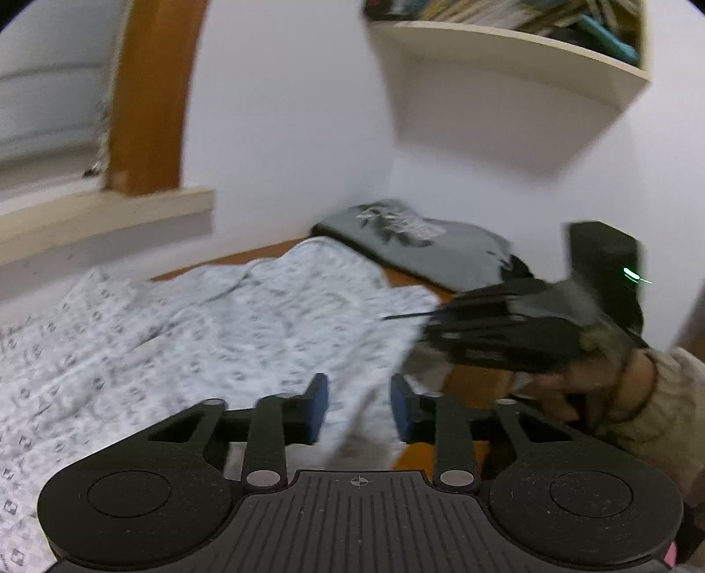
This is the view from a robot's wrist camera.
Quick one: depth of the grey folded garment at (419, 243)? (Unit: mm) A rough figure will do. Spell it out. Five hundred fifty-nine millimetres
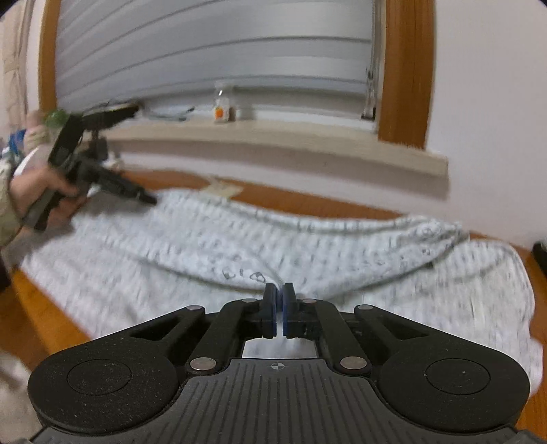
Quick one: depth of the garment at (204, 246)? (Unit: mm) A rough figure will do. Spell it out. Two hundred sixty-five millimetres
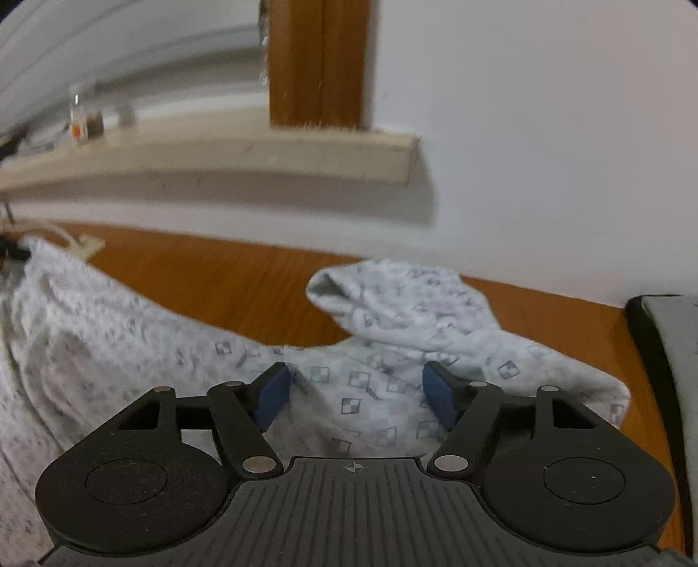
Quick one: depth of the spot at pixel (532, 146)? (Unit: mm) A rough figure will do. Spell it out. One hundred ninety-two millimetres
